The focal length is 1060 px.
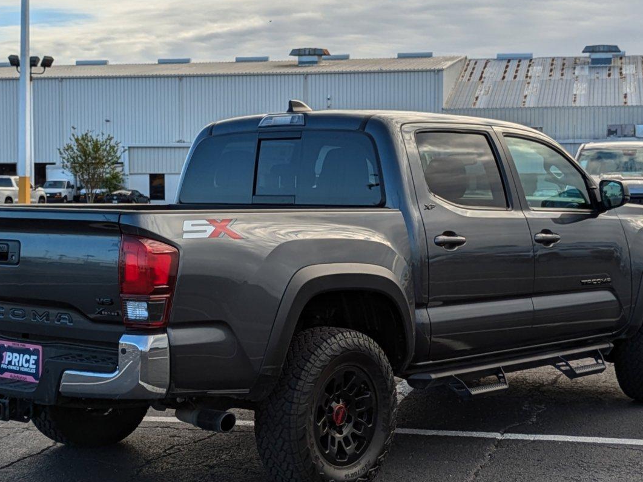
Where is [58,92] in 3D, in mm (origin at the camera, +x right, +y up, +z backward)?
(-16518, 9314, -65859)

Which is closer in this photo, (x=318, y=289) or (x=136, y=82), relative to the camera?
(x=318, y=289)

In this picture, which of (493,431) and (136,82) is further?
(136,82)

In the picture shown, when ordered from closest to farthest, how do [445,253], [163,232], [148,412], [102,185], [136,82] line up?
1. [163,232]
2. [445,253]
3. [148,412]
4. [102,185]
5. [136,82]

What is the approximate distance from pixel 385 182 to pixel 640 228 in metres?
2.33

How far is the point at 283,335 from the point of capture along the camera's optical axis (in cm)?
488

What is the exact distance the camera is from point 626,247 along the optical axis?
703 cm

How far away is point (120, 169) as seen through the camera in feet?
209

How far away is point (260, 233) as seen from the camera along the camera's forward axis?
4.84 meters

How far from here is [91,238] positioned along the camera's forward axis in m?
4.56

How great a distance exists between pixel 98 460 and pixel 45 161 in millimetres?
62241

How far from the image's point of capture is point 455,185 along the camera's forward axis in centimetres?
605

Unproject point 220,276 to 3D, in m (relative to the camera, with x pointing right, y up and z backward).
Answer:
(-0.44, -0.16, -4.64)

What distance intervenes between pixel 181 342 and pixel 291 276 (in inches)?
26.1

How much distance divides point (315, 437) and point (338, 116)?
1.94m

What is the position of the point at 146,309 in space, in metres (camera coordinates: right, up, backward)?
(-0.74, -0.29, -4.44)

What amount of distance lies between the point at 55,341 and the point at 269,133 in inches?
84.1

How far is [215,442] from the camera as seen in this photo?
6.38 m

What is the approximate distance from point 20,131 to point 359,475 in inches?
934

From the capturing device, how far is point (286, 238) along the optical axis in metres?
4.94

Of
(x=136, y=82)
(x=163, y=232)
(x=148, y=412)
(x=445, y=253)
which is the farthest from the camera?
(x=136, y=82)

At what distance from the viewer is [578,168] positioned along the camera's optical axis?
6925 mm

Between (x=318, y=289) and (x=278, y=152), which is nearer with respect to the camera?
(x=318, y=289)
